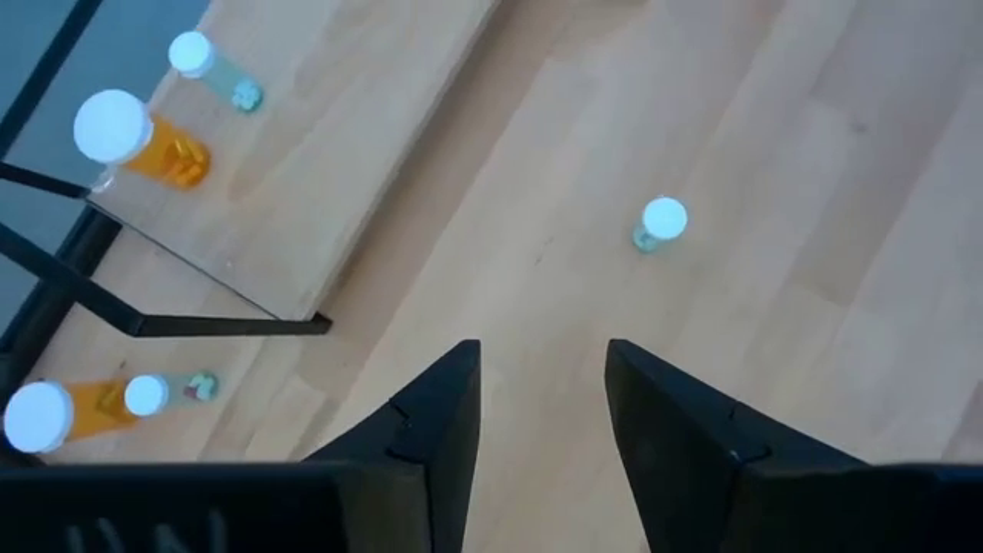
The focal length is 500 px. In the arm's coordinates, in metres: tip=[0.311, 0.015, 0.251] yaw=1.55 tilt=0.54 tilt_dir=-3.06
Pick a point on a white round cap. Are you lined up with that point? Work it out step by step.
White round cap: at (39, 415)
Where the gripper would land: (532, 374)
Offset right in the image: about -0.327 m
Offset up in the image: about -0.028 m
Image right, in the arm's axes = (cos(yaw), sin(yaw)) = (cos(1.55), sin(1.55)) = (0.021, 1.000)
Image up, in the arm's axes = (-sin(yaw), cos(yaw)) = (-1.000, 0.021)
Move = offset right * image right + offset up * image up = -0.327 * (0.021, 1.000) + (-0.028) * (-1.000, 0.021) = (0.021, -0.328) m
New position = tip + move = (0.311, 0.015) + (0.021, -0.328) = (0.332, -0.313) m
Length of the move = sqrt(0.021^2 + (-0.328)^2) = 0.329 m
Lined up (within 0.02 m)? 0.329 >= 0.02, so no
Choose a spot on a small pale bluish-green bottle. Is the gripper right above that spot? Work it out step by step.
Small pale bluish-green bottle: at (203, 66)
Where the gripper would land: (532, 374)
Offset right in the image: about -0.201 m
Offset up in the image: about 0.187 m
Image right, in the arm's axes = (cos(yaw), sin(yaw)) = (cos(1.55), sin(1.55)) = (0.021, 1.000)
Image up, in the arm's axes = (-sin(yaw), cos(yaw)) = (-1.000, 0.021)
Move = offset right * image right + offset up * image up = -0.201 * (0.021, 1.000) + 0.187 * (-1.000, 0.021) = (-0.191, -0.197) m
New position = tip + move = (0.311, 0.015) + (-0.191, -0.197) = (0.120, -0.182) m
Length of the move = sqrt((-0.191)^2 + (-0.197)^2) = 0.274 m
Lined up (within 0.02 m)? 0.274 >= 0.02, so no
